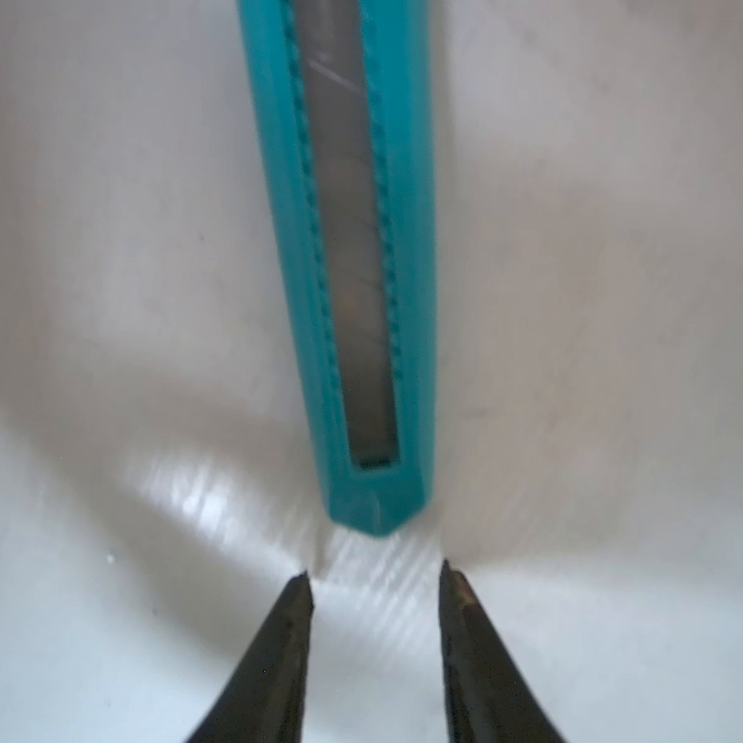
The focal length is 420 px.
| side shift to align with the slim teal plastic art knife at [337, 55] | Left by 0.6cm. |
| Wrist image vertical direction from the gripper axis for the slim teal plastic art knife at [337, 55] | Up. |
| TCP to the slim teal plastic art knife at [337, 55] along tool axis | 2.5cm. |
